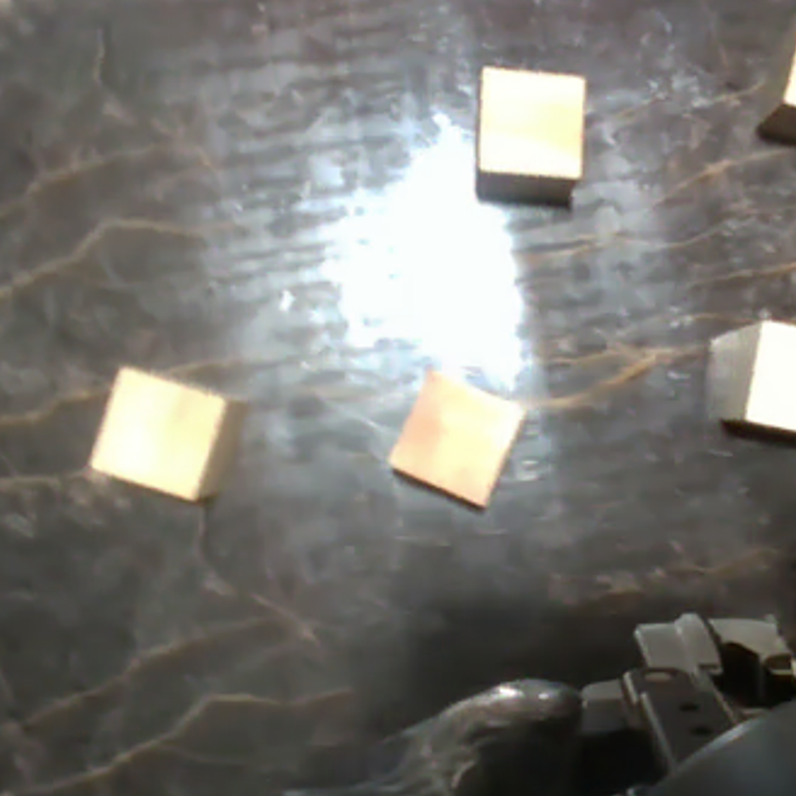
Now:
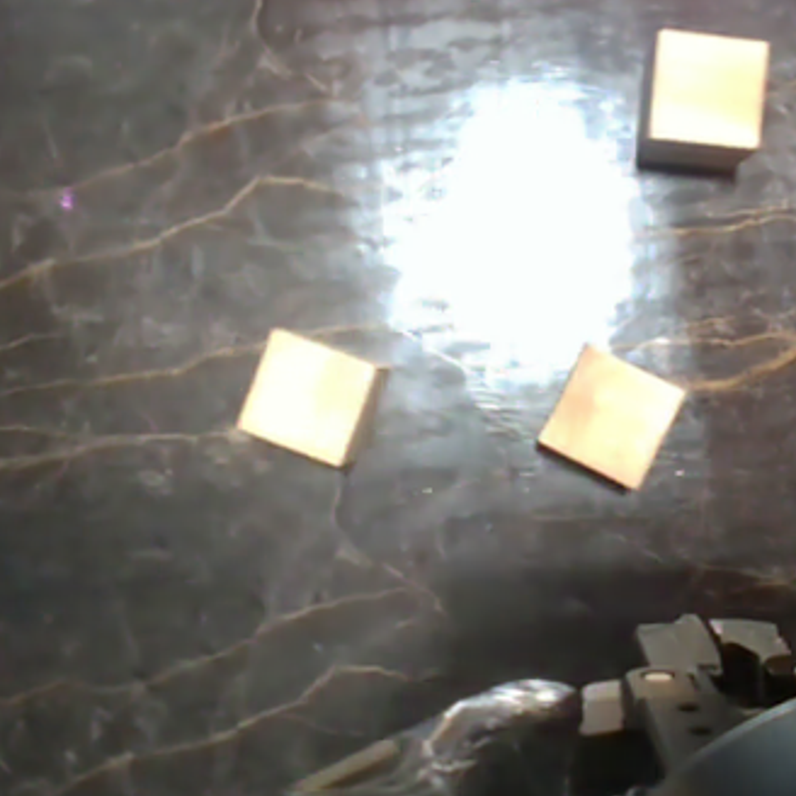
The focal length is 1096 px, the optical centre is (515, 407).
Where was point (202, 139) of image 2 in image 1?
[50, 187]
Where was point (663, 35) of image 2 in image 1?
[486, 73]
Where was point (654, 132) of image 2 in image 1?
[483, 165]
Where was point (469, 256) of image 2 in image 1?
[319, 289]
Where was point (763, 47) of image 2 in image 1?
[580, 82]
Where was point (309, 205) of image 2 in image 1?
[158, 246]
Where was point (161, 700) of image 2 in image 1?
[37, 739]
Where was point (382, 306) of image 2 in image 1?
[236, 342]
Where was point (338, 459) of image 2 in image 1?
[192, 494]
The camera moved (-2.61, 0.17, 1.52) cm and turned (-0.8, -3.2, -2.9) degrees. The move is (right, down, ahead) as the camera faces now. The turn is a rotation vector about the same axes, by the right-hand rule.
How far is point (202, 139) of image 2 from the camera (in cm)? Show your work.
In image 1: (50, 187)
Lens distortion: small
With the camera's turn undone = (50, 187) rotated by (0.8, 3.2, 2.9) degrees = (131, 155)
Parallax in x = 131 - 202 = -71 px
Pixels from centre = 131 - 515 = -384 px
Depth = (focal length * move right - pixels from centre * move ahead) / parallax = (1096 * (-2.61) - (-384) * 1.52) / (-71) = (-2860.56 - (-583.68)) / (-71) = -2276.88 / (-71) = 32.1 cm
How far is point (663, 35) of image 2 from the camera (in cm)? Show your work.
In image 1: (486, 73)
Lens distortion: small
With the camera's turn undone = (486, 73) rotated by (0.8, 3.2, 2.9) degrees = (565, 57)
Parallax in x = 565 - 663 = -98 px
Pixels from centre = 565 - 515 = 50 px
Depth = (focal length * move right - pixels from centre * move ahead) / parallax = (1096 * (-2.61) - 50 * 1.52) / (-98) = (-2860.56 - 76) / (-98) = -2936.56 / (-98) = 30.0 cm
